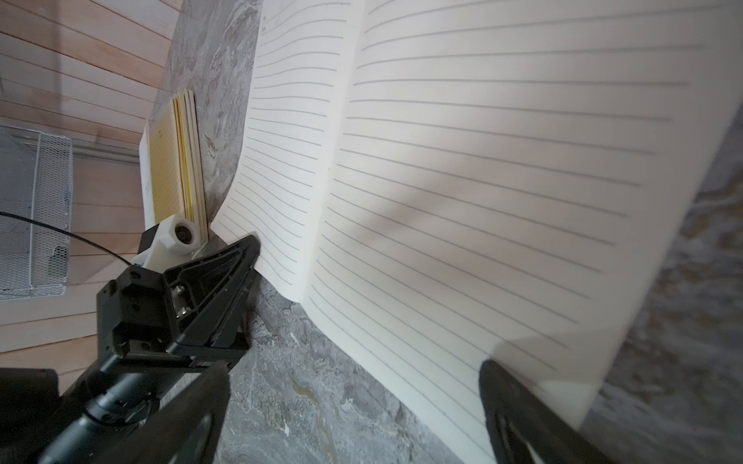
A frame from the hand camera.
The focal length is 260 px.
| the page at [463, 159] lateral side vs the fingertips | right |
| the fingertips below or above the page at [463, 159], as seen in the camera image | below |
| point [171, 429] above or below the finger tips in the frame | below |
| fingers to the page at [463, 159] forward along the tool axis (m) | 0.04 |
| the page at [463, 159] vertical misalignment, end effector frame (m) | 0.06 up |
